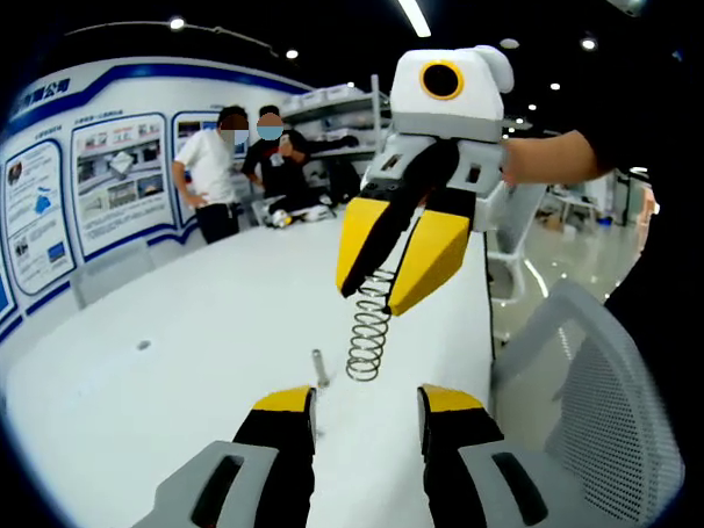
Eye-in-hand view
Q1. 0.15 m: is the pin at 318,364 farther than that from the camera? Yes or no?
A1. Yes

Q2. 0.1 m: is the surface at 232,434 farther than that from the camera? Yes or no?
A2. Yes

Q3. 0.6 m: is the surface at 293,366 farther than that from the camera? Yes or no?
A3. No

